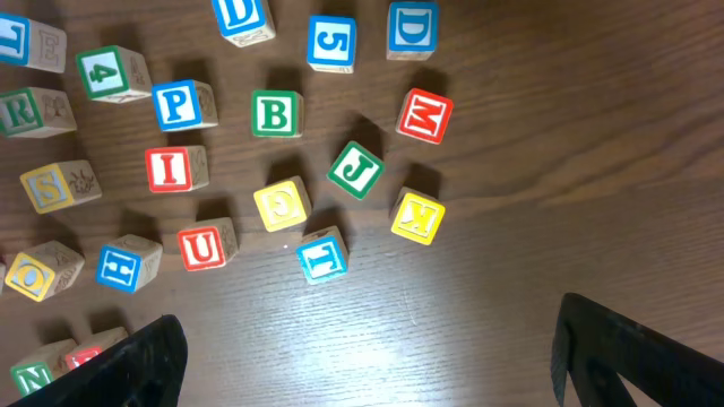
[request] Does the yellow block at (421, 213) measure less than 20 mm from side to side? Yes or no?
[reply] no
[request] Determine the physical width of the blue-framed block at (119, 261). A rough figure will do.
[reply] 31 mm
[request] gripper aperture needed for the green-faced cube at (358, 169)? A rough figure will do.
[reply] 29 mm
